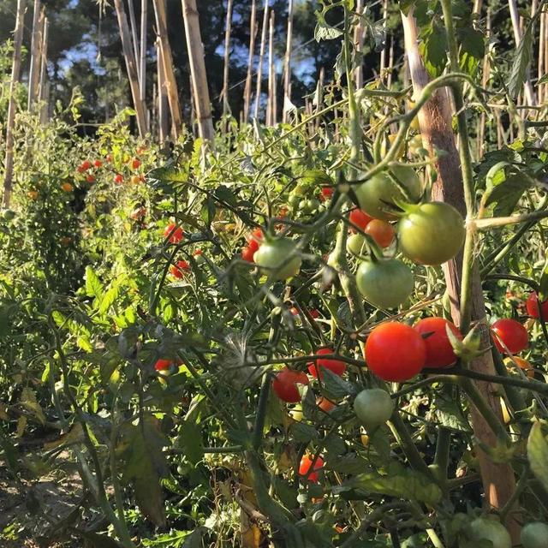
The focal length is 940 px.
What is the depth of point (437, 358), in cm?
61.0
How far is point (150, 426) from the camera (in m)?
0.622
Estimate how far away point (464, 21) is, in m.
0.655
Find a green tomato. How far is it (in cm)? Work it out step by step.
Position in the image: (431, 233)
Endpoints: (400, 245), (463, 221)
Span in the image = sqrt((463 - 400)^2 + (245 - 221)^2) = 67 px
Actual span: about 3.9 cm
Distance from the camera = focal length * actual span / span in the image = 940 * 3.9 / 67 = 54.7 cm
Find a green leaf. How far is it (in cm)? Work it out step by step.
Position in the image: (521, 61)
Endpoints: (512, 96), (533, 18)
Span in the image = sqrt((533 - 512)^2 + (96 - 18)^2) = 81 px
Actual span: about 6.0 cm
Distance from the camera = focal length * actual span / span in the image = 940 * 6.0 / 81 = 69.6 cm
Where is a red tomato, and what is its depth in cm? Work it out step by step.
Position in the image: (395, 352)
Endpoints: (367, 339), (424, 365)
Span in the image = sqrt((424 - 367)^2 + (365 - 339)^2) = 63 px
Actual span: about 3.9 cm
Distance from the camera = focal length * actual span / span in the image = 940 * 3.9 / 63 = 58.2 cm
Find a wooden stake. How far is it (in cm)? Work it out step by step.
Position in the image: (453, 267)
Endpoints: (410, 14), (513, 533)
Span in the image = sqrt((513 - 410)^2 + (533 - 14)^2) = 529 px
Actual span: about 38.3 cm
Distance from the camera = focal length * actual span / span in the image = 940 * 38.3 / 529 = 68.1 cm
